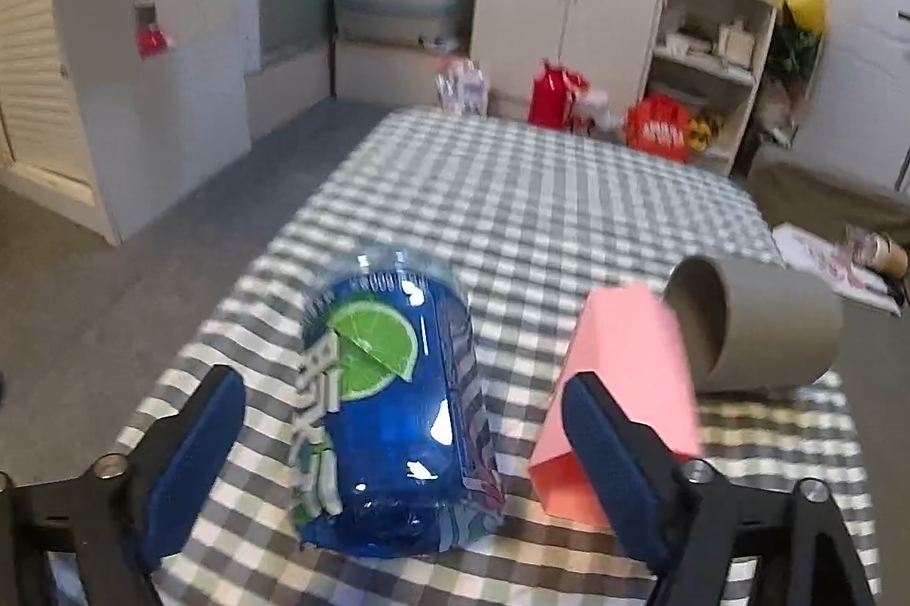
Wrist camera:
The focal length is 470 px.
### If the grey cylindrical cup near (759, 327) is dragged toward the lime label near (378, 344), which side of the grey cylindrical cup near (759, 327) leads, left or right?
left

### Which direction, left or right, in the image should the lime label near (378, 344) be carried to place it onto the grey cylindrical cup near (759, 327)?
right

